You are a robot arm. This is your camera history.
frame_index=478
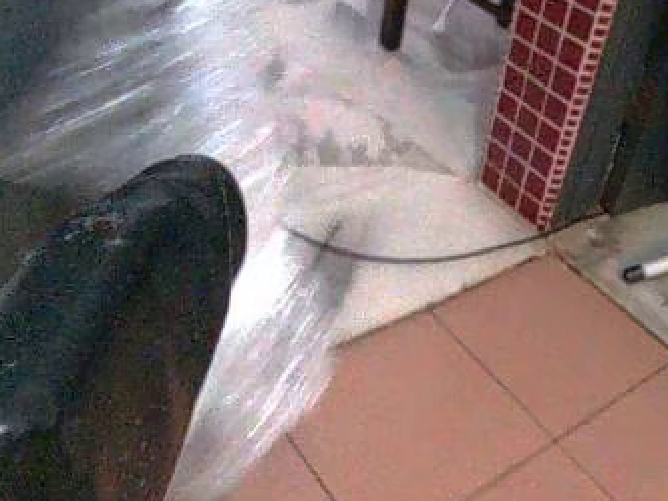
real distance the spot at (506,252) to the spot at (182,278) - 1170 mm
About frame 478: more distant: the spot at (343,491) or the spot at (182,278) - The spot at (343,491)
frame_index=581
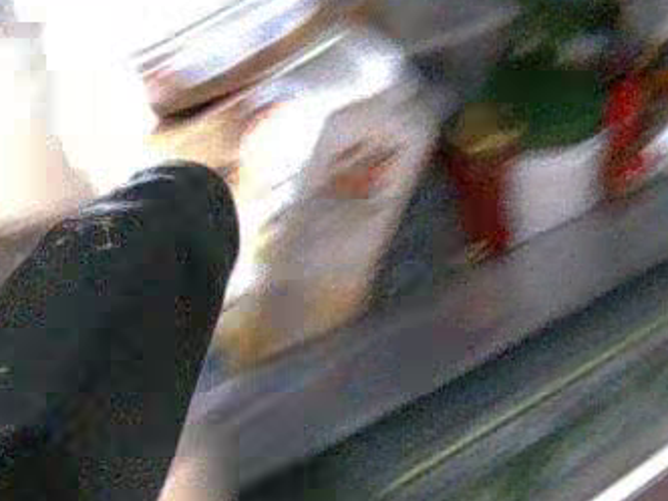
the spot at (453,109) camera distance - 488 mm
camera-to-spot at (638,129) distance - 529 mm
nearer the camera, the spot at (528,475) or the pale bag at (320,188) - The pale bag at (320,188)
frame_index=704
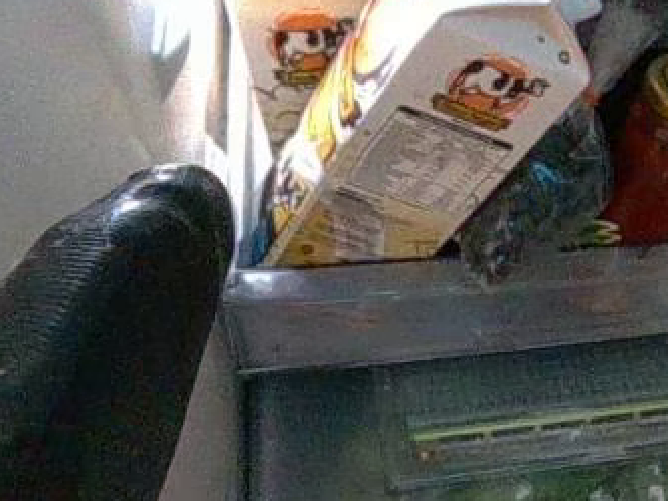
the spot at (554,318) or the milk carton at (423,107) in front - The milk carton at (423,107)
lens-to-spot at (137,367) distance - 79 mm
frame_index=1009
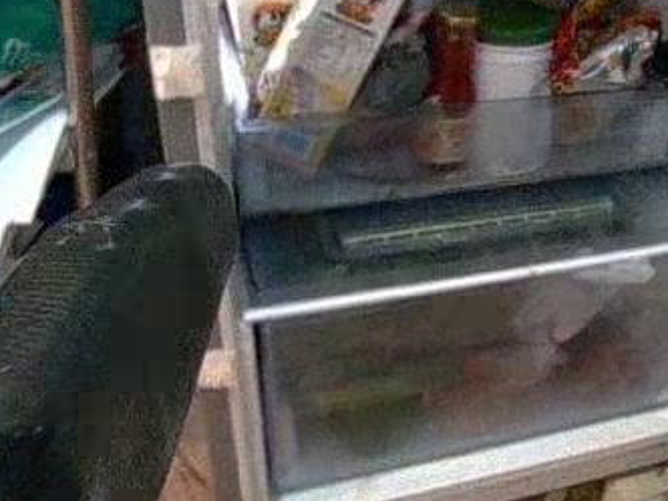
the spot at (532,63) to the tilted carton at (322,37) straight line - 203 mm
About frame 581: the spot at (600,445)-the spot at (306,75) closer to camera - The spot at (306,75)
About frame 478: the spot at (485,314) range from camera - 1133 mm
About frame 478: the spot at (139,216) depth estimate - 83 mm
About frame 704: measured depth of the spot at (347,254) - 379 mm
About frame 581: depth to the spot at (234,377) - 471 mm
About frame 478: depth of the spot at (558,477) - 961 mm
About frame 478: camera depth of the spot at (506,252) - 1223 mm
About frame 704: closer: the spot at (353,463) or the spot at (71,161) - The spot at (71,161)
